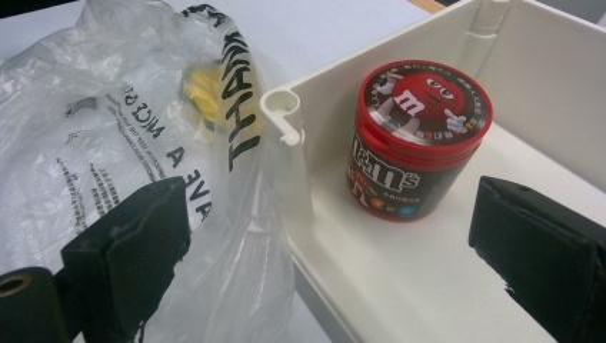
1. How far off is the surface at column 122, row 109 from whoever took this picture (mm)? No need to be exact.
244
2. Not the pixel distance, the real one: how far is the surface at column 122, row 109 from the red candy tub seen at column 418, row 140 (mm)? No need to be exact.
223
3. The white bin seen at column 543, row 86 closer than the red candy tub seen at column 418, row 140? Yes or no?
no
4. Distance between the white bin seen at column 543, row 86 and the surface at column 453, row 125 please
Give it in mm. No need to be exact.
121
